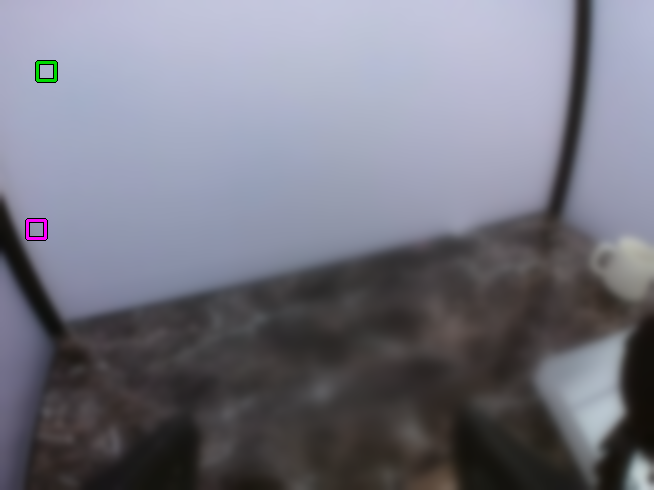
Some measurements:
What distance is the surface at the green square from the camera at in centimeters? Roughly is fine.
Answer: About 34 cm
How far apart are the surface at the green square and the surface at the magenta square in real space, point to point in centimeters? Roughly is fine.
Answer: About 25 cm
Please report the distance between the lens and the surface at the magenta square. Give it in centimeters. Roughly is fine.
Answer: About 44 cm
